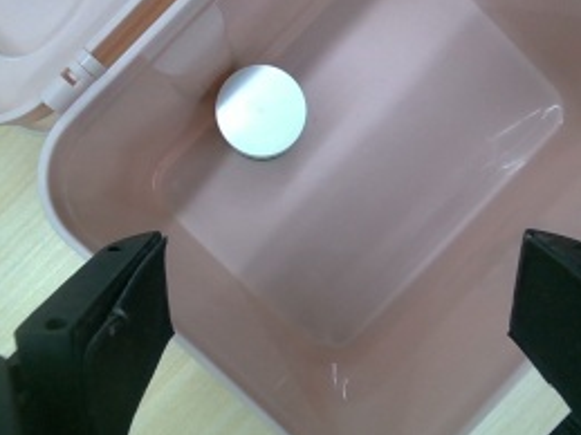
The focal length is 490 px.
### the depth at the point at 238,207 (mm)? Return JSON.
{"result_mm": 272}

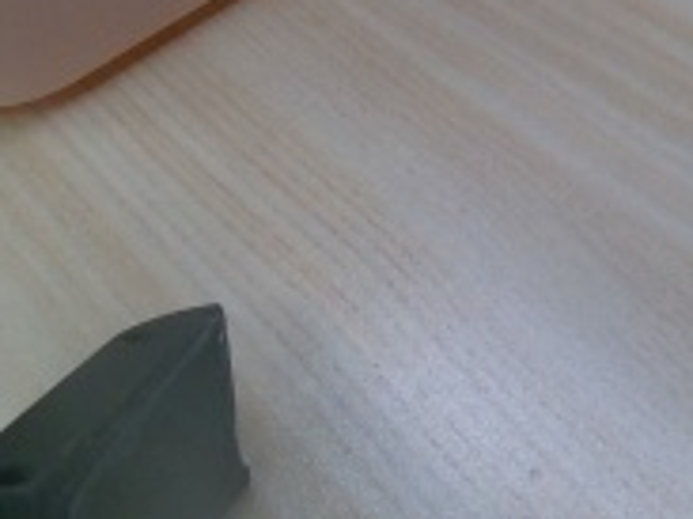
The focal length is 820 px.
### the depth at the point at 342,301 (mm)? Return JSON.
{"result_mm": 150}

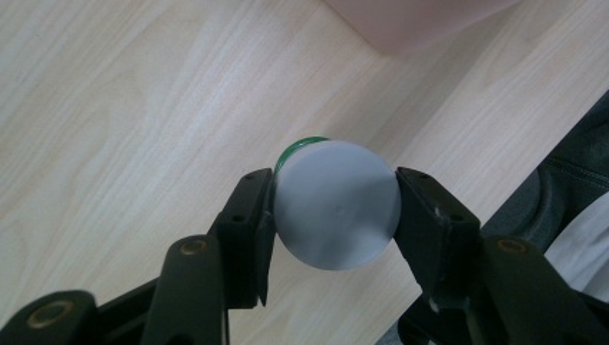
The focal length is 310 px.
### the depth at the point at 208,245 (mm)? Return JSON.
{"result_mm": 70}

